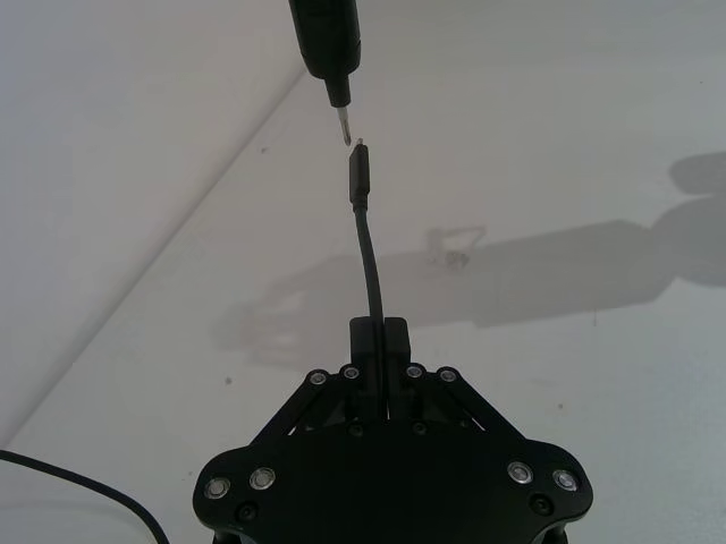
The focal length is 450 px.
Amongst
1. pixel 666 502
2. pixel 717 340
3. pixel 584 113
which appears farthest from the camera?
pixel 584 113

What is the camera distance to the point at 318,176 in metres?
0.44

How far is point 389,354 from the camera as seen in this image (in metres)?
0.15

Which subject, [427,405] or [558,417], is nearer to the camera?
[427,405]

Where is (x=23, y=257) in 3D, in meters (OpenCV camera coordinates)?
(-0.267, -0.013, 0.348)

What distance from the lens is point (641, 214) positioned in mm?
313

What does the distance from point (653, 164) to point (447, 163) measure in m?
0.16

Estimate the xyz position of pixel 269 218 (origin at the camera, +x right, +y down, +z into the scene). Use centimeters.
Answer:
(-8.5, -5.1, 41.1)

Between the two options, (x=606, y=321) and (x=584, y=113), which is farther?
(x=584, y=113)

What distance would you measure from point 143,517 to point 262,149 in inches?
14.73

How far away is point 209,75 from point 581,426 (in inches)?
18.54

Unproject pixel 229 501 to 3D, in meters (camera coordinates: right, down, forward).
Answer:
(-0.029, 0.049, 0.096)

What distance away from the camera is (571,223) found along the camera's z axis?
1.054 feet

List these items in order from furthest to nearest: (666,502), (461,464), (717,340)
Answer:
(717,340) → (666,502) → (461,464)

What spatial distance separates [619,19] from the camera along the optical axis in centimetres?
52.0

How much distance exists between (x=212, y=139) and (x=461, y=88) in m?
0.28

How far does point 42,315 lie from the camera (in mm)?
368

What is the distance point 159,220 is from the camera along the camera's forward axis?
1.474ft

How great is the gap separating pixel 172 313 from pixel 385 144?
0.25m

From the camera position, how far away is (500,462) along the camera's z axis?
0.10 metres

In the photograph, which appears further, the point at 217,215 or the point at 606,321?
the point at 217,215

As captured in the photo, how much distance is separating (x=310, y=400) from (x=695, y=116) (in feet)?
1.37

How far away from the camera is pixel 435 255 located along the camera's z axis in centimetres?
32.7
